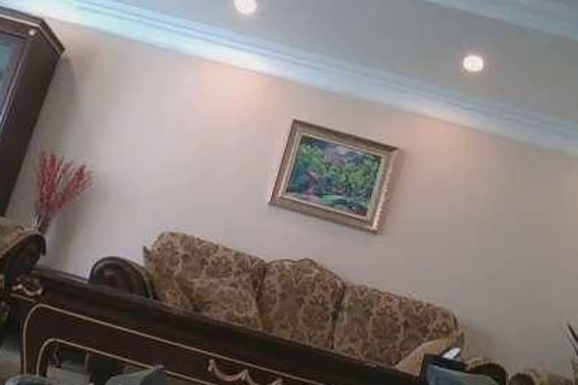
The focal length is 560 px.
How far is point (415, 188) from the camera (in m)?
3.926
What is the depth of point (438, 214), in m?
3.901
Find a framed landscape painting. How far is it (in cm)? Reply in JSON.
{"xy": [336, 174], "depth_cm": 393.5}
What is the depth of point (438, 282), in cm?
383.8
